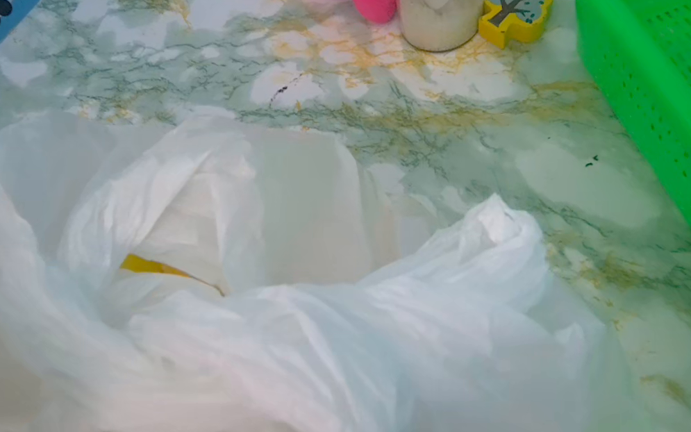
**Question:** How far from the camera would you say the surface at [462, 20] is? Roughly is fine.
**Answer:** I'd say 33 cm.

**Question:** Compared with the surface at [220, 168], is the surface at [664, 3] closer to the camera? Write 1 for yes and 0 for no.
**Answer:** 0

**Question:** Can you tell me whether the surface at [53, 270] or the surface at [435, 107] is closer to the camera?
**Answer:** The surface at [53, 270], by the look of it.

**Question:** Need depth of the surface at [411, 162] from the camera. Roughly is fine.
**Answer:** The camera is 32 cm from the surface at [411, 162].

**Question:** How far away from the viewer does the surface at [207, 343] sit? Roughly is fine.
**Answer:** About 10 cm from the camera.

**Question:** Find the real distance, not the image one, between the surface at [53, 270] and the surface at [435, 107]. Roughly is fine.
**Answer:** approx 27 cm

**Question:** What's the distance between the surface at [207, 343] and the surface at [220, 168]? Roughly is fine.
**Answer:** ~7 cm

